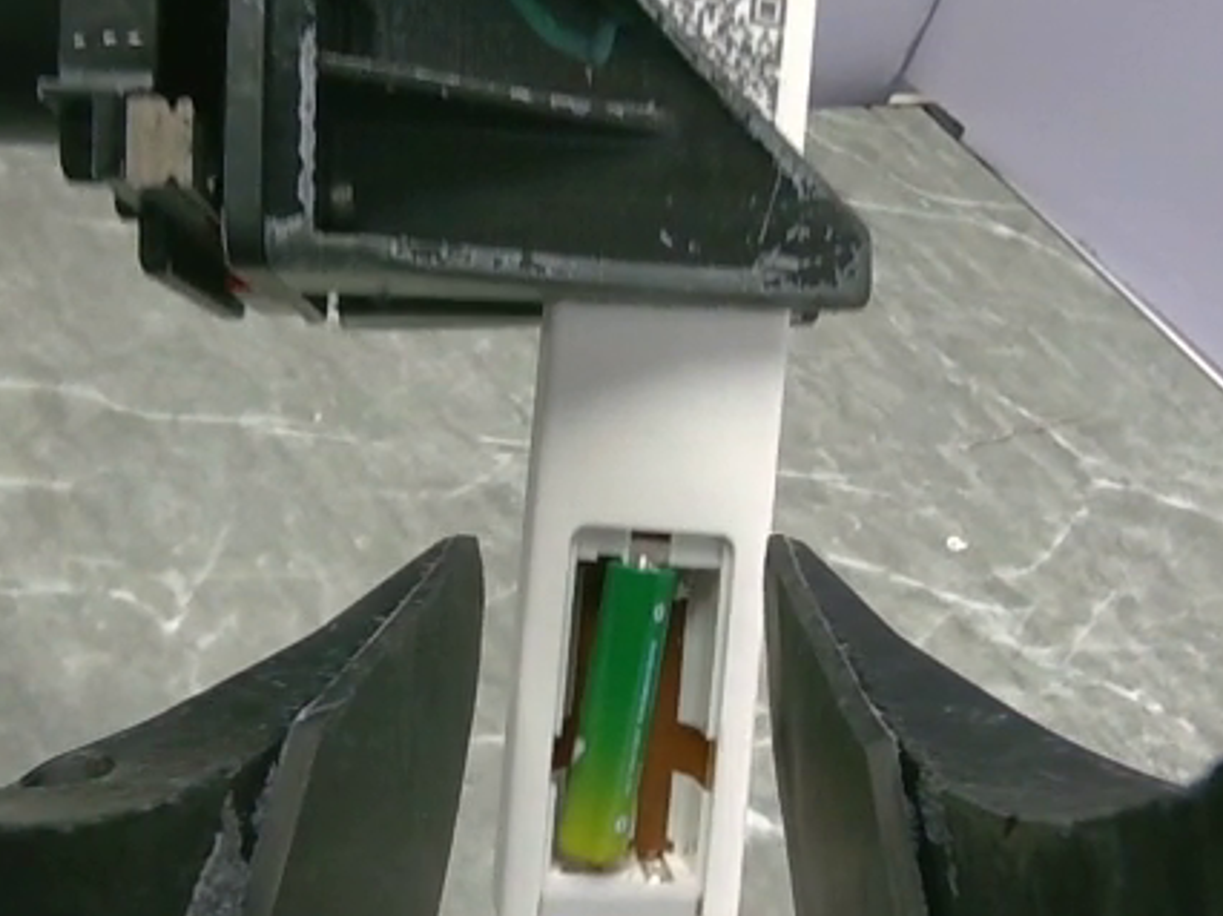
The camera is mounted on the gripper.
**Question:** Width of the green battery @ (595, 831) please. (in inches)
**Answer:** 0.4 inches.

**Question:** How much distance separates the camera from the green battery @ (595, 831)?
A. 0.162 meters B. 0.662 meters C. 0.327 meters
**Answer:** A

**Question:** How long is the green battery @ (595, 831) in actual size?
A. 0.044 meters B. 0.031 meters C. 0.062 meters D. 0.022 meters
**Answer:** A

